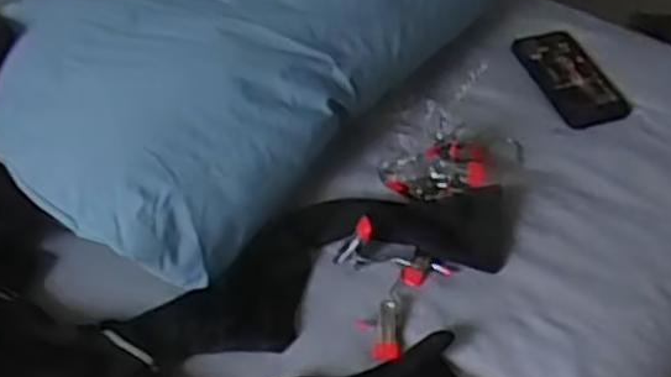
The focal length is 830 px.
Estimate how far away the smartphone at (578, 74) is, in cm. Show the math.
Opposite edges: (534, 35), (604, 124)
Physical size across the view: about 13.8 cm
Size in pixels = sqrt((604 - 534)^2 + (124 - 35)^2) = 113 px
Distance = focal length * physical size / size in pixels = 830 * 13.8 / 113 = 101.4 cm
